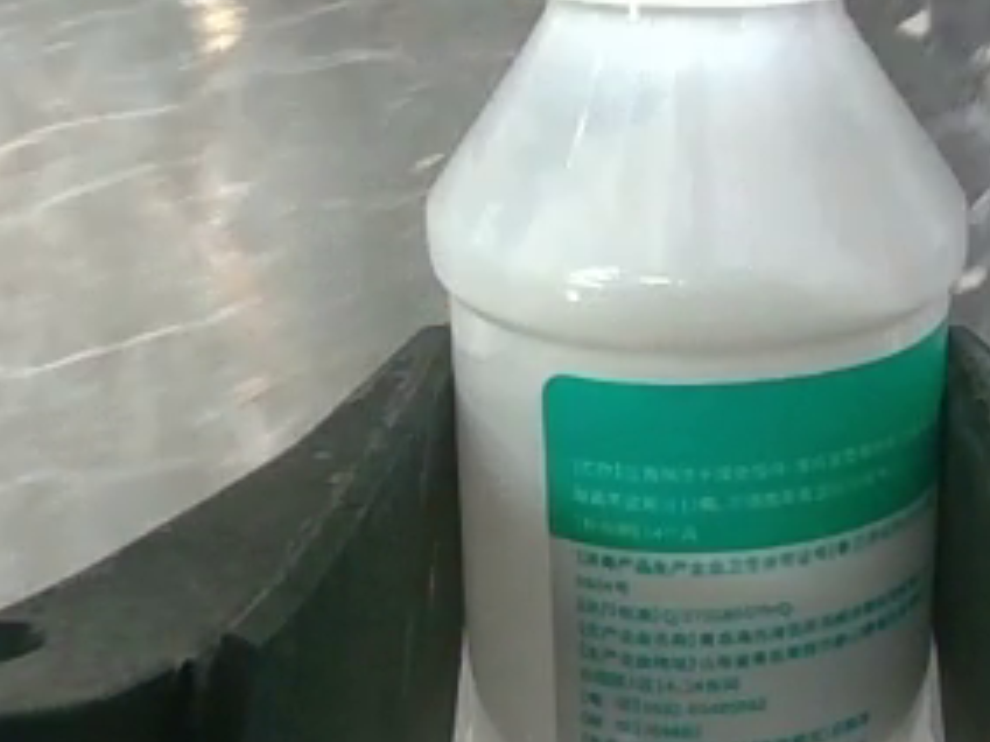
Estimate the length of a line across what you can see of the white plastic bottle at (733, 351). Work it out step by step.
Actual size ≈ 3.9 cm
Opposite edges: (456, 351), (942, 351)
Apparent size = 942 - 456 = 486 px
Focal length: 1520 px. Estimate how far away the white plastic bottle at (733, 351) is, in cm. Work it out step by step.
Depth = focal length × actual size / apparent size = 1520 × 3.9 / 486 = 12.2 cm
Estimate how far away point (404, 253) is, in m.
0.172
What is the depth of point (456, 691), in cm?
12.8
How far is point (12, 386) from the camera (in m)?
0.168
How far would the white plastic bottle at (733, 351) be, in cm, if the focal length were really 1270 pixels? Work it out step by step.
Depth = focal length × actual size / apparent size = 1270 × 3.9 / 486 = 10.2 cm
